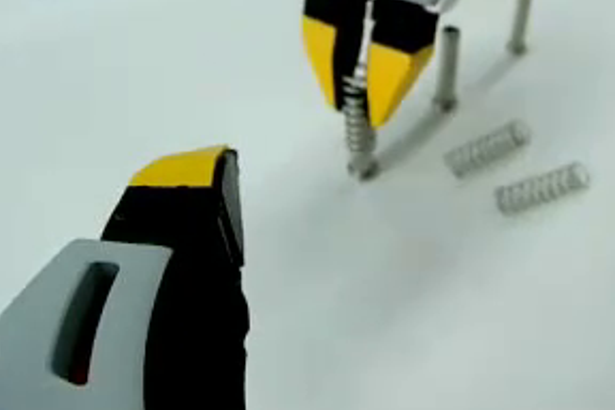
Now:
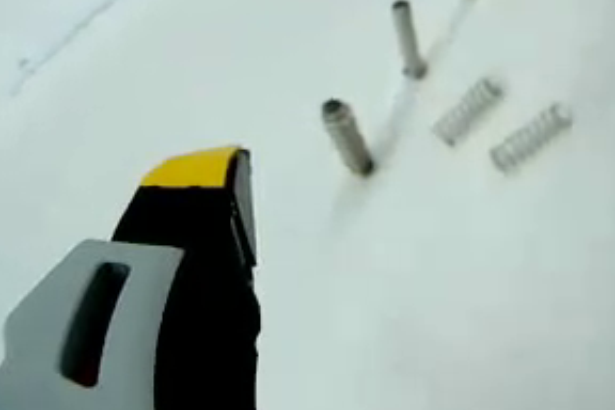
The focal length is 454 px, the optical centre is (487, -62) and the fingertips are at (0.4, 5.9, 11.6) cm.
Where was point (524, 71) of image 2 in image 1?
[550, 130]
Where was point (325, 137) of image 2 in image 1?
[341, 129]
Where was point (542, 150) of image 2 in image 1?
[551, 204]
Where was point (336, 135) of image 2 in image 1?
[352, 131]
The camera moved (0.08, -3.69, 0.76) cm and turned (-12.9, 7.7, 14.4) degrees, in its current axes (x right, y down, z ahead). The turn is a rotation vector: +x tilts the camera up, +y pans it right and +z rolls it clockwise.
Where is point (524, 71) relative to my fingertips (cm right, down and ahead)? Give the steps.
In image 1: (550, 130)
Lens distortion: too large to triangulate
Depth ≈ 28.5 cm
Right of the camera ≈ 2.4 cm
Down from the camera ≈ 8.6 cm
From the fingertips = (right, down, depth) - fingertips = (2.4, 8.6, 28.5) - (0.4, 5.9, 11.6) = (2.0, 2.7, 16.9) cm
Is that point where the fingertips would close? no
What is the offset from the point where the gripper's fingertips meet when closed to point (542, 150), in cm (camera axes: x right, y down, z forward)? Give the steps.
In image 1: (551, 204)
Lens distortion: too large to triangulate
Depth ≈ 23.3 cm
Right of the camera ≈ 3.1 cm
Down from the camera ≈ 11.9 cm
From the fingertips = (right, down, depth) - fingertips = (3.1, 11.9, 23.3) - (0.4, 5.9, 11.6) = (2.7, 6.0, 11.7) cm
Is that point where the fingertips would close? no
